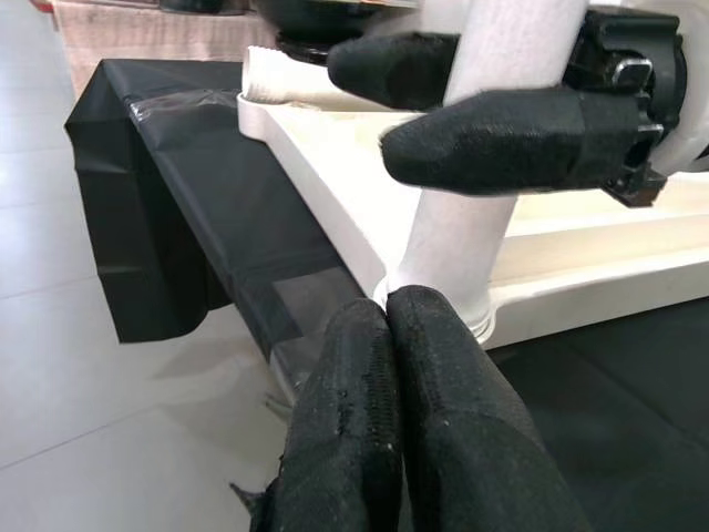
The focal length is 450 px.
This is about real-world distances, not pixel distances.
[INFO] distance the spot at pixel (545, 314) to the spot at pixel (219, 433): 76 cm
[INFO] distance the spot at pixel (435, 371) to the spot at pixel (450, 119): 7 cm
[INFO] the spot at pixel (219, 433) camera range: 84 cm
